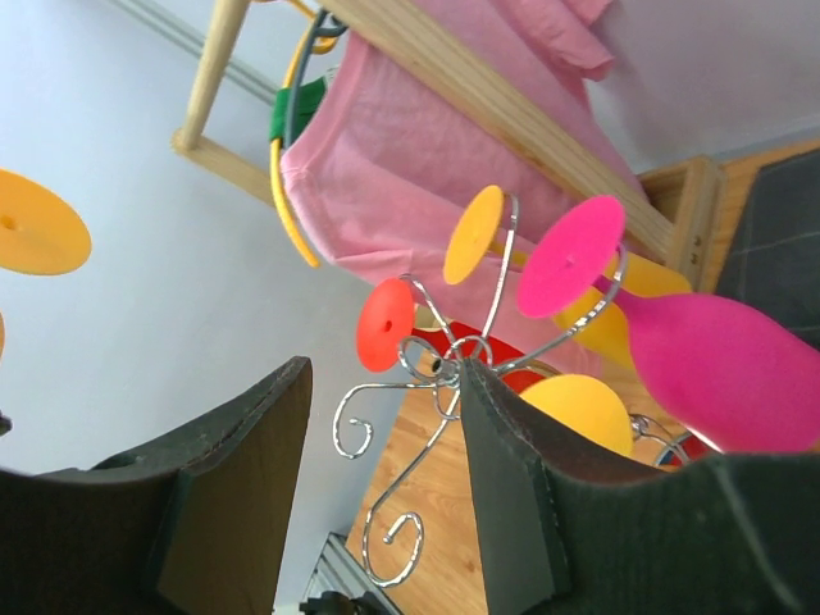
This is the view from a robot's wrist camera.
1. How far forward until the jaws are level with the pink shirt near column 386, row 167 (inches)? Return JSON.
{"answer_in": 11.3}
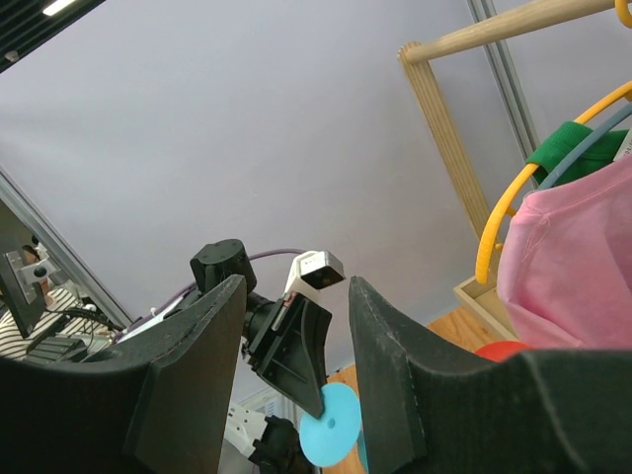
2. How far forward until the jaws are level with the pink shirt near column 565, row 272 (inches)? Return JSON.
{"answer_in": 3.7}
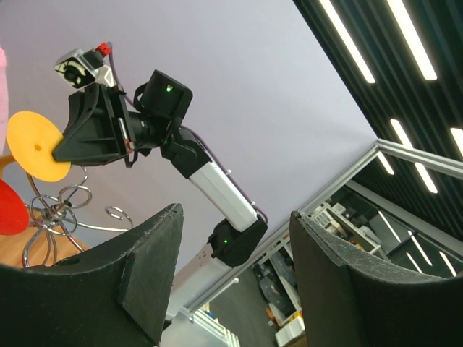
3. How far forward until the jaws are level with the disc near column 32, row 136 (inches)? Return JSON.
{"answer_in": 4.8}
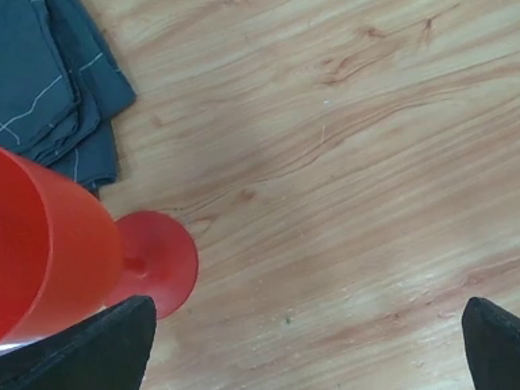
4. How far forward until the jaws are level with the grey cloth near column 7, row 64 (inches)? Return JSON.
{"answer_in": 9.4}
